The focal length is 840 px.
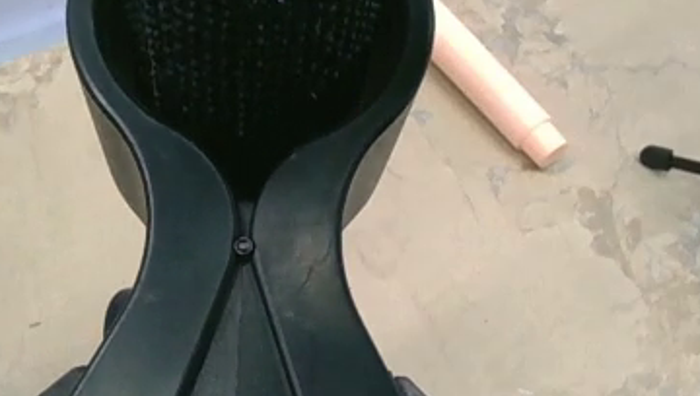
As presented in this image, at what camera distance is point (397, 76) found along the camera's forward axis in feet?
0.408

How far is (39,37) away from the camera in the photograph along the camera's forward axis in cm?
58.6

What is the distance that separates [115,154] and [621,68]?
615mm

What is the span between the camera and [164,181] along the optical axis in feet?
0.369

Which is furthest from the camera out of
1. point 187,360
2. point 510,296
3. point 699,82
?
point 699,82

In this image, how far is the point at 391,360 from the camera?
47.7 centimetres

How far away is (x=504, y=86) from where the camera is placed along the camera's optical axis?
594mm

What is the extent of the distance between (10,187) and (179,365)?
1.442 feet

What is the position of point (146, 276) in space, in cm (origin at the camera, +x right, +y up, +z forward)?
(-2.7, -1.0, 10.8)

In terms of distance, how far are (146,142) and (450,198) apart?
17.95 inches

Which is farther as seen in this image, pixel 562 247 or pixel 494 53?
pixel 494 53

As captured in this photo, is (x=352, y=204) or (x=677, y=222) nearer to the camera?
(x=352, y=204)

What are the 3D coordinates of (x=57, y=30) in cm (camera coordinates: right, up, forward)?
(-20.9, 12.0, 59.1)

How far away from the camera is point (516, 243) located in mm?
548

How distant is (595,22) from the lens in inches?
27.88

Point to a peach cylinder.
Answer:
(494, 84)

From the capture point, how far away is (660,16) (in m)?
0.729

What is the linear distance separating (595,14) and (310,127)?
2.107ft
